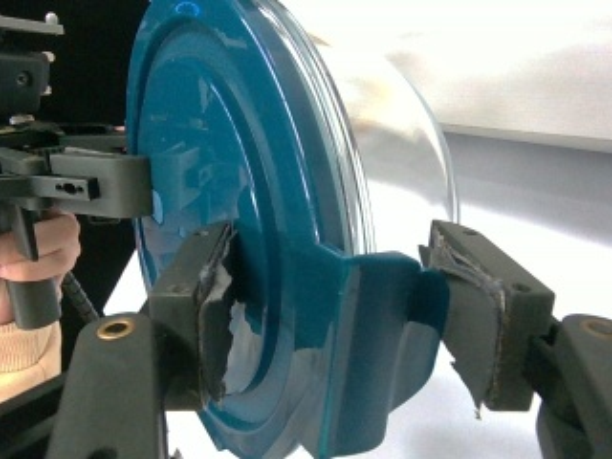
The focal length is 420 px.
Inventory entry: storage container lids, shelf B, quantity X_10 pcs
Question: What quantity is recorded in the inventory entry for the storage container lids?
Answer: X_10 pcs

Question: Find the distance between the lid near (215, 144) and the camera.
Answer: ~4.2 inches

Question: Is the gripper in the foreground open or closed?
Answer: The gripper is open, with a gap between its two jaws.

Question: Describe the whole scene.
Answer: A clear round container with a glossy teal lid is tilted on its side, with the lid's tab near the worn, dark jaws of a gripper. At the left, a hand grips a dark mechanical device that reaches toward the lid. The background is white and grey on the right and black at the upper left.

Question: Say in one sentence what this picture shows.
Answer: A clear container with a teal lid is seen up close, with dark gripper jaws in front of it and a hand holding a dark device at the left.

